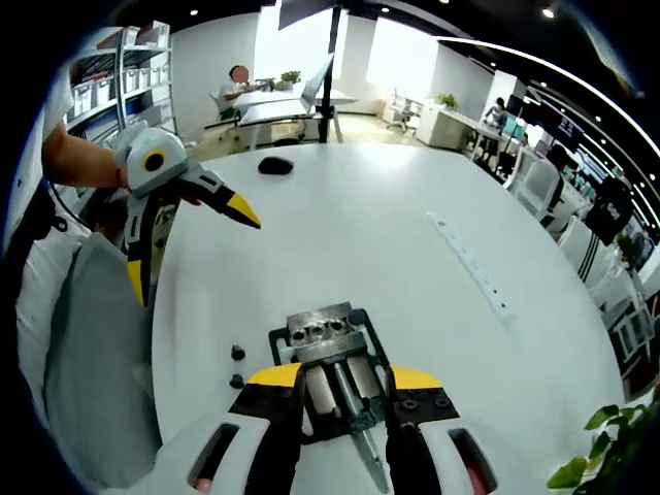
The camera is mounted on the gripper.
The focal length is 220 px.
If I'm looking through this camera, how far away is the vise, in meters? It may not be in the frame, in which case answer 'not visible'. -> 0.228 meters
